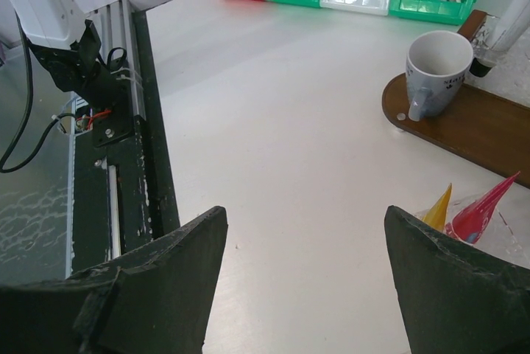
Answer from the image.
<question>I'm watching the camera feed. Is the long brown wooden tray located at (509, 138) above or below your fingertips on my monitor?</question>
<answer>above</answer>
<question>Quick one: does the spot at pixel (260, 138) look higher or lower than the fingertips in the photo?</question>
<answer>higher</answer>
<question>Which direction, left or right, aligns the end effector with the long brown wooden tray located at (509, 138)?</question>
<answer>right</answer>
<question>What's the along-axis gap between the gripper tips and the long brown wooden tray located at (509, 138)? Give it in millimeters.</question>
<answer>195</answer>
